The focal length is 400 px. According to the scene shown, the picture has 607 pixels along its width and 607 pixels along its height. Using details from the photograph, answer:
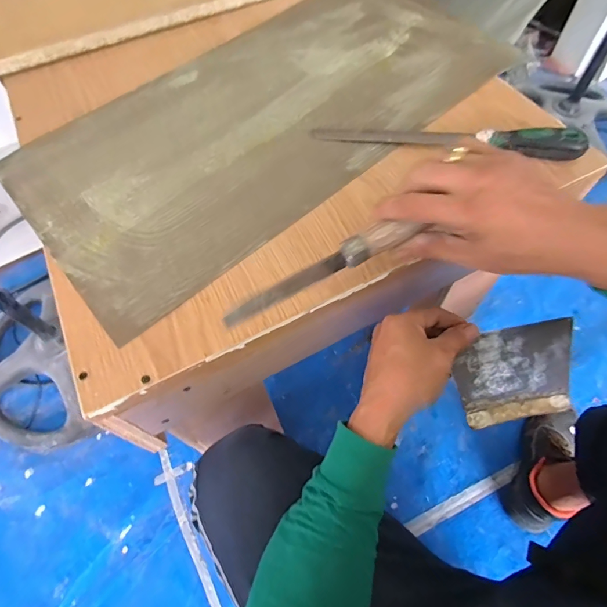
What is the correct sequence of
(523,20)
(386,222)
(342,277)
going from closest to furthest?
(386,222), (342,277), (523,20)

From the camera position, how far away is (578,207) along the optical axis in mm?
309

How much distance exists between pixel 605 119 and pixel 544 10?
53.7cm

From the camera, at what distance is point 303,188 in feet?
1.475

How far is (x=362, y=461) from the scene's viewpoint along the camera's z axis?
35.6cm

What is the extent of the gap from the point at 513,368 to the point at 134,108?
0.573 m

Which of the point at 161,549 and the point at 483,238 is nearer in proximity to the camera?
the point at 483,238

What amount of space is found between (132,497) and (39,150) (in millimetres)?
716

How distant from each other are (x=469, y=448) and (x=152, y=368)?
79.1 centimetres

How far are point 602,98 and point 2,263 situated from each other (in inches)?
81.81

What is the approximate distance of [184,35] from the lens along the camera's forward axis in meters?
0.615

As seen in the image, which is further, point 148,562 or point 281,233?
point 148,562

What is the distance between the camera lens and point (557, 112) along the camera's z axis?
133.3cm

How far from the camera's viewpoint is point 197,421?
1.823ft

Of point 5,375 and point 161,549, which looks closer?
point 161,549

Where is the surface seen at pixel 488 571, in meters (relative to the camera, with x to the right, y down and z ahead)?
(0.351, 0.509, 0.758)

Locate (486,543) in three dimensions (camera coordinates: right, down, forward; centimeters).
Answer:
(35.8, 46.9, 77.9)

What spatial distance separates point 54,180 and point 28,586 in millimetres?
828

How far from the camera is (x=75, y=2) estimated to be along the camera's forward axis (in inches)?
30.05

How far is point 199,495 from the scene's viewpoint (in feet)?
1.357

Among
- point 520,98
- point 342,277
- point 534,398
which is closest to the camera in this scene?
point 342,277

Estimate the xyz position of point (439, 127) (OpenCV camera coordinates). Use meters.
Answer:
(0.167, -0.218, 0.493)

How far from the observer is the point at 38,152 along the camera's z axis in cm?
50.7
